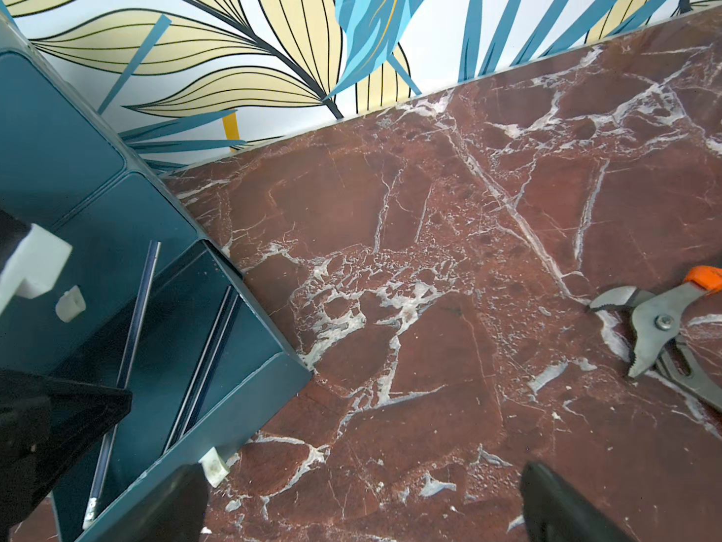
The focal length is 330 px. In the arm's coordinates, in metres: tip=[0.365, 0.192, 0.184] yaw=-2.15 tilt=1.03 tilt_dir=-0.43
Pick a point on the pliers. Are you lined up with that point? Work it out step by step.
Pliers: at (664, 329)
Spot straight below the gripper: (418, 498)
Offset right in the picture ≈ 0.182 m
Offset up in the picture ≈ 0.095 m
Picture right, in the arm's axes = (cos(yaw), sin(yaw)) = (cos(-2.15), sin(-2.15)) = (-0.547, -0.837)
Picture up, in the arm's axes = (-sin(yaw), cos(yaw)) = (0.837, -0.547)
Move = offset right · picture right + offset up · picture up = 0.182 · (-0.547, -0.837) + 0.095 · (0.837, -0.547) = (-0.020, -0.204) m
Goal = tip + move = (0.365, 0.192) + (-0.020, -0.204) = (0.345, -0.012) m
Distance to move = √((-0.020)² + (-0.204)²) = 0.205 m
Lined up (within 0.02 m)? 0.205 ≥ 0.02, so no
